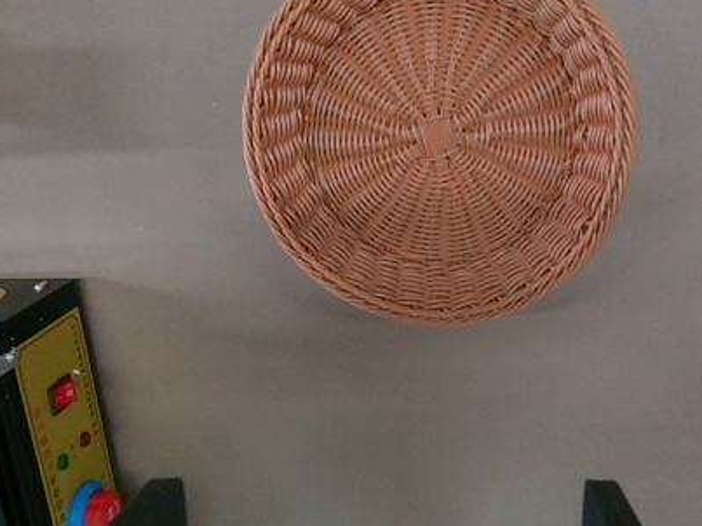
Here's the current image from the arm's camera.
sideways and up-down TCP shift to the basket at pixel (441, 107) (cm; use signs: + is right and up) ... 1.5, 12.0
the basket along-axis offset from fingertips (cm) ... 39.6
